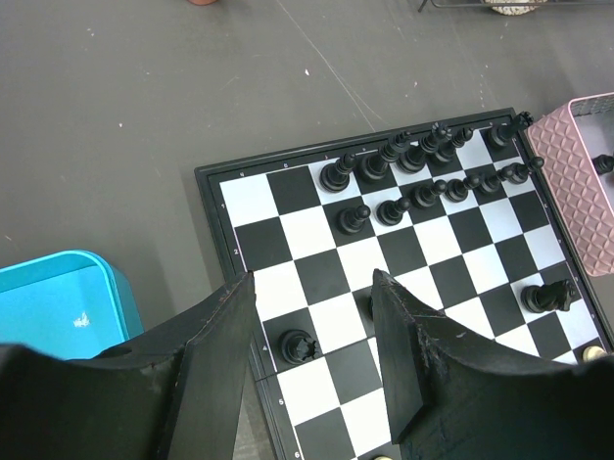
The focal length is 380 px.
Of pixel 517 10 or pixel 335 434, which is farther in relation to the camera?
pixel 517 10

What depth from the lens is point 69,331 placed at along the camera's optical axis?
253 mm

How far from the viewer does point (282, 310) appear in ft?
0.898

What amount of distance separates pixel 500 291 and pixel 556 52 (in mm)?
323

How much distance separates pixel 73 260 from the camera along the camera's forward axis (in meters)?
0.235

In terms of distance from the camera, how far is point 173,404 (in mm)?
67

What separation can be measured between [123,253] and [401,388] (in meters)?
0.238

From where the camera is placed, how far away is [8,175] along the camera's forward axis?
0.270 m

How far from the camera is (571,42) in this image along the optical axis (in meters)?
0.463

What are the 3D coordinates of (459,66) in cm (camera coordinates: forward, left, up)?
(40.6, -16.4, 17.6)

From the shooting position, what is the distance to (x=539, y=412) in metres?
0.043

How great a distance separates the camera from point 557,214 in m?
0.359

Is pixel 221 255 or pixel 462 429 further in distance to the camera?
pixel 221 255

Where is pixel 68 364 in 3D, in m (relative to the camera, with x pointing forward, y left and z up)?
(0.042, 0.026, -0.015)

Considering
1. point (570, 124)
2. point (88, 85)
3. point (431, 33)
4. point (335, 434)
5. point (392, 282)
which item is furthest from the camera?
point (431, 33)

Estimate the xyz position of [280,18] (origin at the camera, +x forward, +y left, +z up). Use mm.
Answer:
(364, 25, 202)

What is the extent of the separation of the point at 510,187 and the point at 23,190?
40.2 centimetres

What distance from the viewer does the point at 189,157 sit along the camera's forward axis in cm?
30.7

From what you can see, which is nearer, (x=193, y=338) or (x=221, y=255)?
(x=193, y=338)

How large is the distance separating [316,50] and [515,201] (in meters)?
0.235

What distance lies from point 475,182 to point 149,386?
0.999 ft

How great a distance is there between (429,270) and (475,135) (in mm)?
145

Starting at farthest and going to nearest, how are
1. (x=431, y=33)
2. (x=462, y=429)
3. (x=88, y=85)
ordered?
1. (x=431, y=33)
2. (x=88, y=85)
3. (x=462, y=429)
